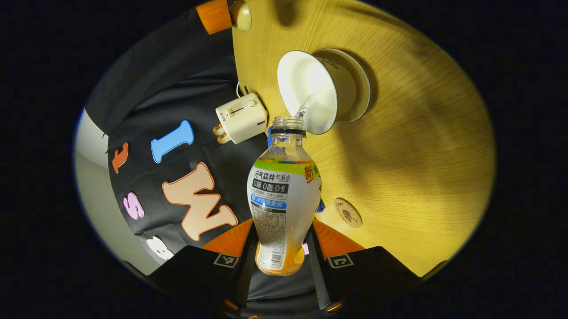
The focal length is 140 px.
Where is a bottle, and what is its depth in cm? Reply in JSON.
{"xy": [285, 180], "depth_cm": 8.5}
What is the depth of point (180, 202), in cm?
50.4
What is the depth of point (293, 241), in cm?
9.9
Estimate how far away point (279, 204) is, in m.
0.09
